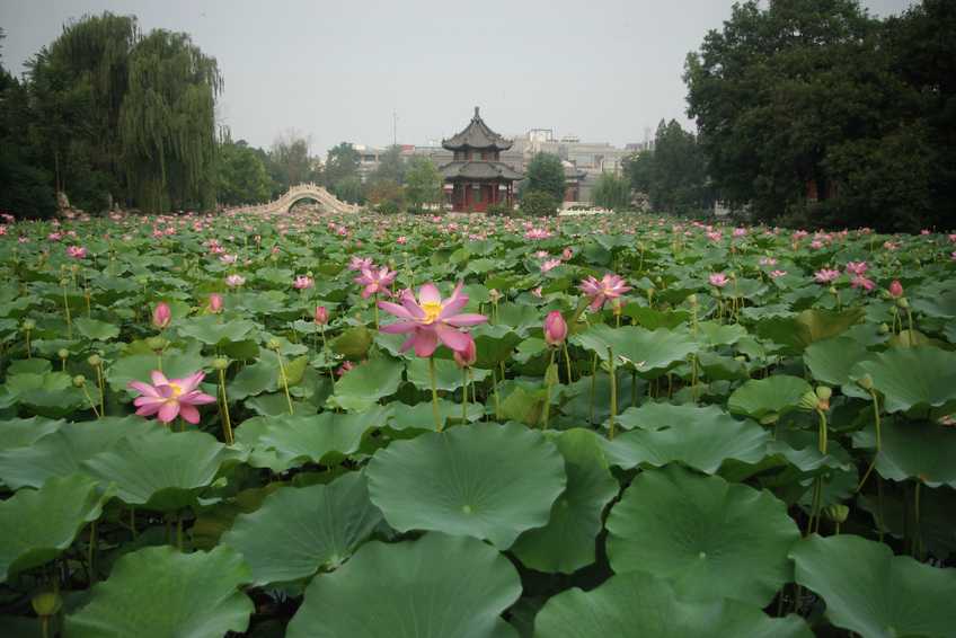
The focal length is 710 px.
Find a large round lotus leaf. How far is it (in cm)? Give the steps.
Pixel: (469, 481)
Opposite edges: (370, 484), (564, 479)
Span in the image = √((564 - 370)² + (484 - 479)²) = 194 px
Actual span ≈ 44.2 cm
Depth = focal length · actual span / span in the image = 710 · 44.2 / 194 = 161.8 cm
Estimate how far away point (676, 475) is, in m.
1.605
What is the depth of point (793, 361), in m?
1.865
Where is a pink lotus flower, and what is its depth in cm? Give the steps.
Pixel: (431, 319)
Opposite edges: (382, 326), (486, 320)
Span in the image = √((486 - 382)² + (326 - 320)²) = 104 px
Actual span ≈ 23.9 cm
Depth = focal length · actual span / span in the image = 710 · 23.9 / 104 = 163.2 cm
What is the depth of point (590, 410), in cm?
176.0
